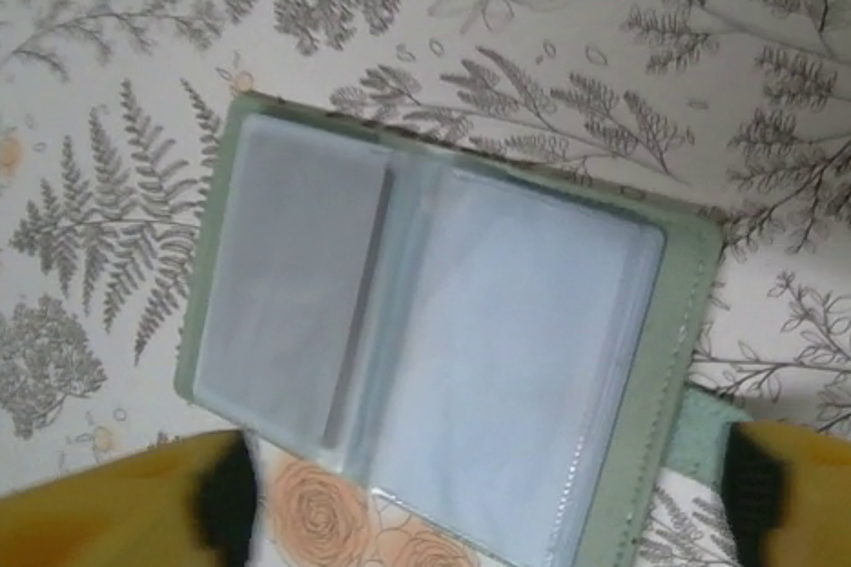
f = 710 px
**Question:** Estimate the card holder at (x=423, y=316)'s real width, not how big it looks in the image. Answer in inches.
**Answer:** I'd estimate 4.0 in.

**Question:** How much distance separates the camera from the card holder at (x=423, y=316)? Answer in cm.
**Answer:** That's 19.9 cm.

